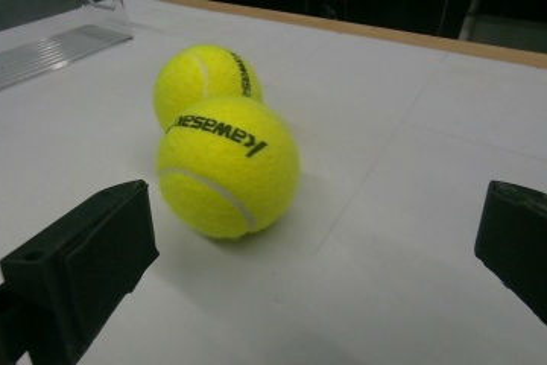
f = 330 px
what is distance of the tennis ball at (x=227, y=152) to the camera
About 12.6 cm.

need width of the tennis ball at (x=227, y=152)
About 6.0 cm.

